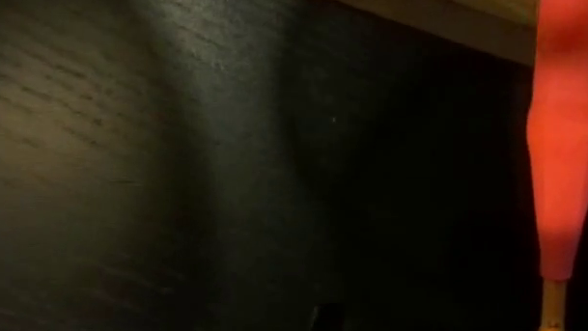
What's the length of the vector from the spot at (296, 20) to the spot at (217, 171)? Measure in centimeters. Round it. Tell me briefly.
Around 6 centimeters, point to point.
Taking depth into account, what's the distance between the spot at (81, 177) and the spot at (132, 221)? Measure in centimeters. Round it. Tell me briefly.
approx 2 centimeters
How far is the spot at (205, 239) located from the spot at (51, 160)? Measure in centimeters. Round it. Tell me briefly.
They're about 6 centimeters apart.
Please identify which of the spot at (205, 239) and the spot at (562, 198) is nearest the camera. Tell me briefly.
It's the spot at (562, 198).
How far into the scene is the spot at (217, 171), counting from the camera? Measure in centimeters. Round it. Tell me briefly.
Roughly 26 centimeters from the viewpoint.
